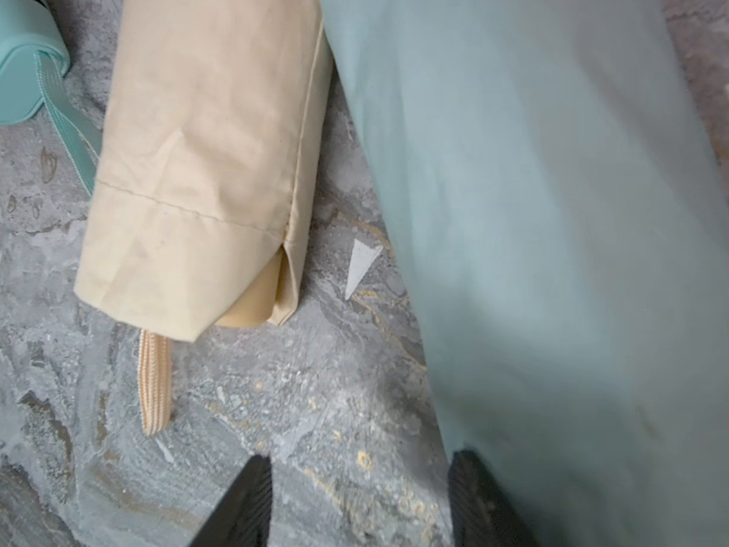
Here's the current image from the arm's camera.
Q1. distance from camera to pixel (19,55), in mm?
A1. 166 mm.

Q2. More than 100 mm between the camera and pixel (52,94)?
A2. Yes.

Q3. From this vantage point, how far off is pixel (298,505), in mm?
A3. 145 mm.

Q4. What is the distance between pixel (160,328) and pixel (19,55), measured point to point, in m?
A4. 0.147 m.

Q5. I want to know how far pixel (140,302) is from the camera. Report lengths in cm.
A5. 11.2 cm.

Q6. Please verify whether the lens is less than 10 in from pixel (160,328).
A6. Yes.

